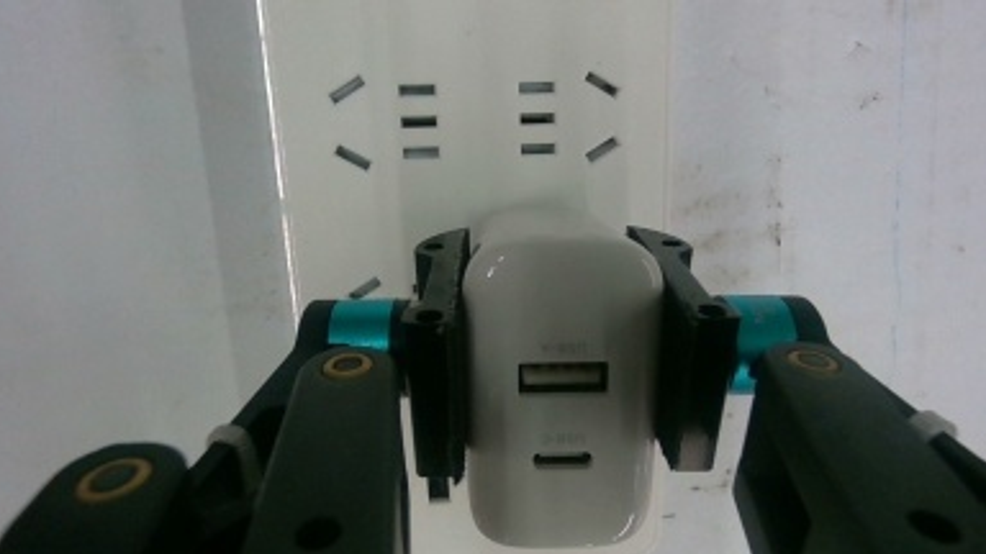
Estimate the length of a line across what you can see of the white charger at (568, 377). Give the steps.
True size ≈ 2.5 cm
Edge pixels: (471, 377), (653, 377)
Apparent size = 653 − 471 = 182 px
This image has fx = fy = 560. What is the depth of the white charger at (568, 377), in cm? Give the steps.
Distance = focal length × true size ÷ apparent size = 560 × 2.5 ÷ 182 = 7.7 cm
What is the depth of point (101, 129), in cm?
13.6
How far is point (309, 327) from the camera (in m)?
0.074
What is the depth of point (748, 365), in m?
0.075
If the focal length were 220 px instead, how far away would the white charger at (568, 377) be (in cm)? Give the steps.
Distance = focal length × true size ÷ apparent size = 220 × 2.5 ÷ 182 = 3.0 cm
